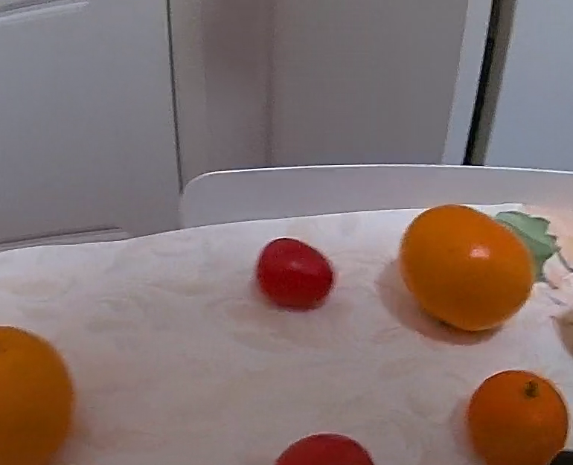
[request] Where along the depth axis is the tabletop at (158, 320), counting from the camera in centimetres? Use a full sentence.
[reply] The estimated depth of the tabletop at (158, 320) from the camera is 23.5 centimetres.
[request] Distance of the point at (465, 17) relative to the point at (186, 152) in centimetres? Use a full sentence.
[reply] The straight-line distance between the point at (186, 152) and the point at (465, 17) is 92.0 centimetres.
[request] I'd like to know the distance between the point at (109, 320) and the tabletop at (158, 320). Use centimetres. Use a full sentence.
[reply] Measured point to point, the point at (109, 320) and the tabletop at (158, 320) are 2.2 centimetres apart.
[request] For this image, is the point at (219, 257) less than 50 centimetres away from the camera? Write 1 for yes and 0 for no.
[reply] 1
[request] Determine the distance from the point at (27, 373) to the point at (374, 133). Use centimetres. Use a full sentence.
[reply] distance from the point at (27, 373) to the point at (374, 133) is roughly 42.2 centimetres
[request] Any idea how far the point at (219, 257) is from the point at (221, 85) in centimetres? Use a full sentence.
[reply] The estimated distance from the point at (221, 85) to the point at (219, 257) is 90.5 centimetres.
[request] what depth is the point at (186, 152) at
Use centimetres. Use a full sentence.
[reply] The point at (186, 152) appears at a camera distance of 118.4 centimetres.
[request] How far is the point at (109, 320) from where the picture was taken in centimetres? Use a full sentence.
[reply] From the viewpoint of this photo, the point at (109, 320) is 23.4 centimetres away.
